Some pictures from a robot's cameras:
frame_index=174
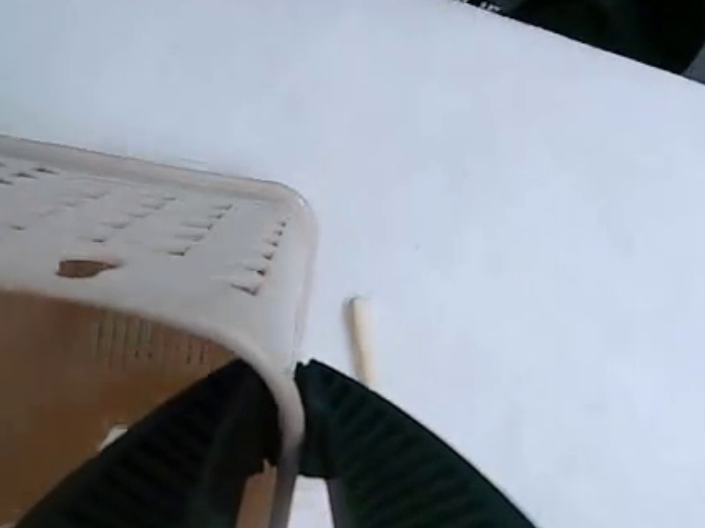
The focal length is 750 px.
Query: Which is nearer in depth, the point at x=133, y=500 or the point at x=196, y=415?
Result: the point at x=133, y=500
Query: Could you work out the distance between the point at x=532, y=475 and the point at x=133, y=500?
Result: roughly 19.9 centimetres
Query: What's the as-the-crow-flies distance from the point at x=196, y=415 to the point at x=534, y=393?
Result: roughly 18.6 centimetres
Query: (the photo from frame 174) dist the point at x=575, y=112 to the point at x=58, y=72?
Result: roughly 21.0 centimetres
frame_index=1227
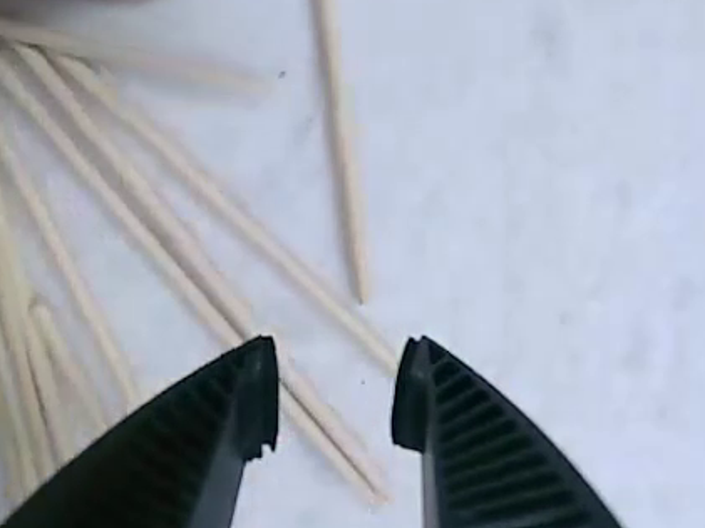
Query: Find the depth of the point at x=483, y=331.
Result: roughly 24.4 centimetres
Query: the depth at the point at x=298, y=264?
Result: roughly 23.8 centimetres
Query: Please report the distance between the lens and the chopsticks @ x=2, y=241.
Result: roughly 23.1 centimetres
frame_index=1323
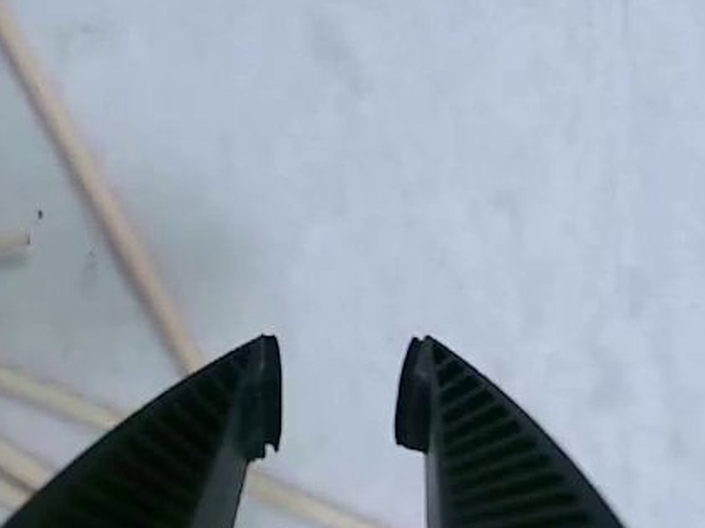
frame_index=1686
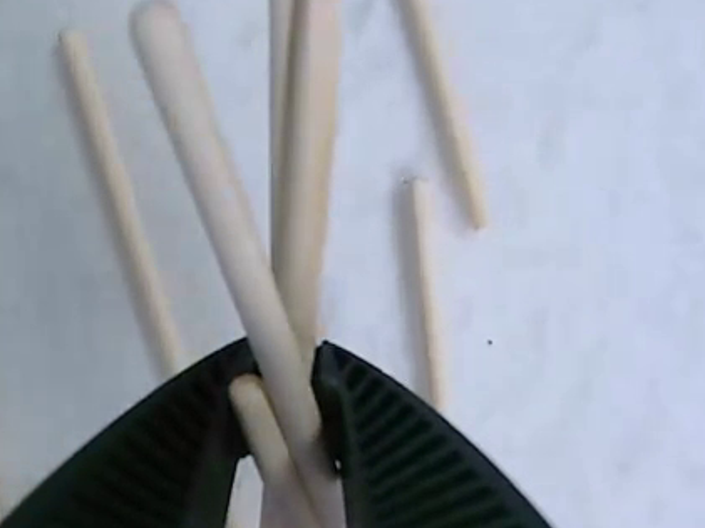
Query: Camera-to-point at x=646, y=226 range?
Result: roughly 17.5 centimetres
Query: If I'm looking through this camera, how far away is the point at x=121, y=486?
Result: roughly 9.6 centimetres
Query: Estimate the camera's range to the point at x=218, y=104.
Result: roughly 17.6 centimetres
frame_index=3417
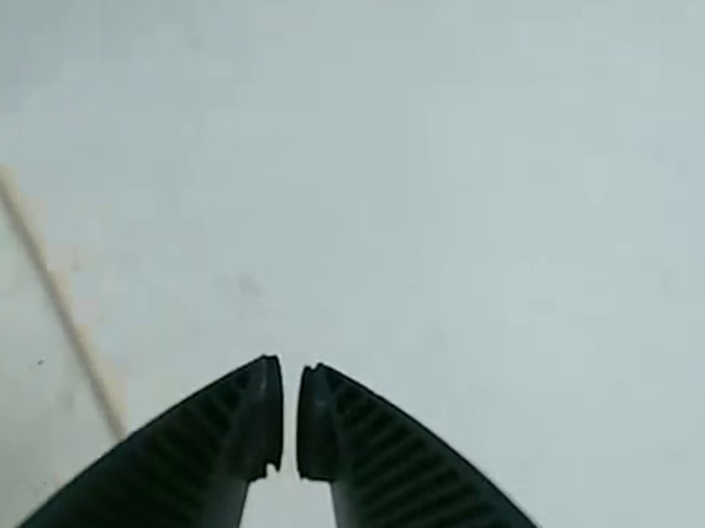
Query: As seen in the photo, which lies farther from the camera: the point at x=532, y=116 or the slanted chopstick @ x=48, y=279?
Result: the point at x=532, y=116
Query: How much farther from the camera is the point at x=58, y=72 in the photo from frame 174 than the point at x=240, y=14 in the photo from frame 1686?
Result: 12.5 centimetres
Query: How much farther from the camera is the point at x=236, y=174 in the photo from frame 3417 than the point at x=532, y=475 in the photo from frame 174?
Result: 5.5 centimetres
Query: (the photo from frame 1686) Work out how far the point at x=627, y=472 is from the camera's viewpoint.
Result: roughly 17.4 centimetres
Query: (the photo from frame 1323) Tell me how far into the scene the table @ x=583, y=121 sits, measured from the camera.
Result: roughly 18.8 centimetres
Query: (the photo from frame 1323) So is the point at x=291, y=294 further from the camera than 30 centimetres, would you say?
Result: no
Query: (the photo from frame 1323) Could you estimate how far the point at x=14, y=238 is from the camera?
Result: roughly 18.9 centimetres
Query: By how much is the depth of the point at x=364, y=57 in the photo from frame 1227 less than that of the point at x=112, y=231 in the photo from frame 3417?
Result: 6.8 centimetres
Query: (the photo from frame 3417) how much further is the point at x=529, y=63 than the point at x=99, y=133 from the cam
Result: roughly 5.7 centimetres
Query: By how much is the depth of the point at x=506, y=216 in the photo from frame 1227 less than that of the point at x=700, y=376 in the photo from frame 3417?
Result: 6.3 centimetres
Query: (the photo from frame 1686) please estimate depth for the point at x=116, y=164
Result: roughly 17.6 centimetres
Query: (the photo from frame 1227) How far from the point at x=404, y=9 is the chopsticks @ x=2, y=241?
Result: roughly 14.2 centimetres
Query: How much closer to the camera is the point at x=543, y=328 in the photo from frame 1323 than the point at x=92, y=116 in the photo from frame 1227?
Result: 3.9 centimetres
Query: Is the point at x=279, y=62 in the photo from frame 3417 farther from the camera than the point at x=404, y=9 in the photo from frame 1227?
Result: yes
